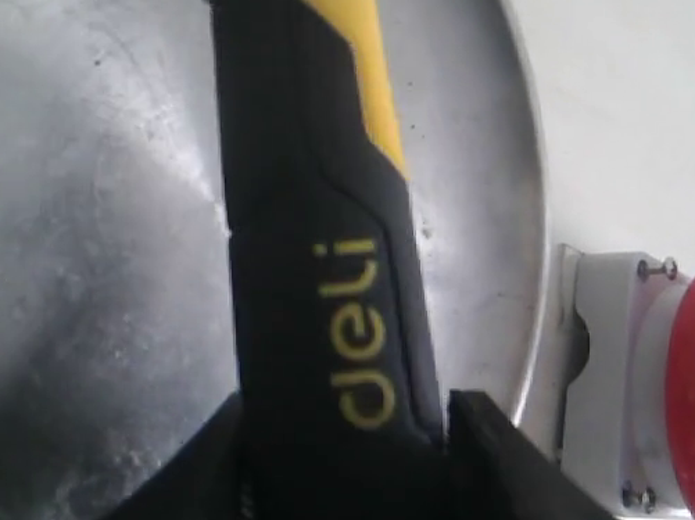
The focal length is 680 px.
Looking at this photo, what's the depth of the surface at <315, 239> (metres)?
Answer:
0.095 metres
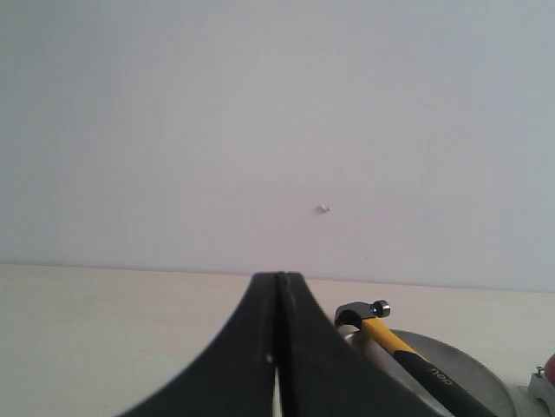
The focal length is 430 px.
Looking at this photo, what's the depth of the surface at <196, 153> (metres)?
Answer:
0.664 metres
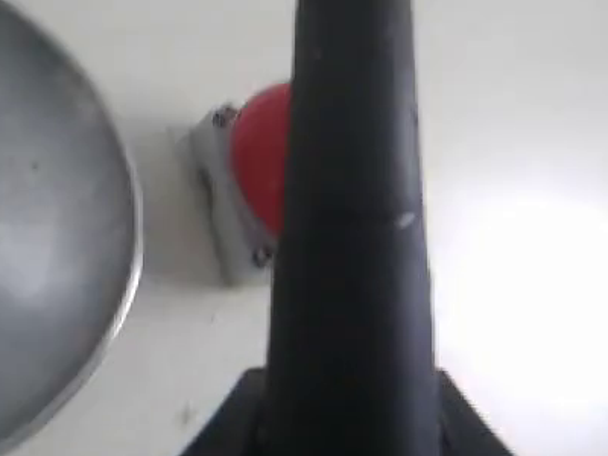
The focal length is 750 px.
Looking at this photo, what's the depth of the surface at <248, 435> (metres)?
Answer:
0.089 metres
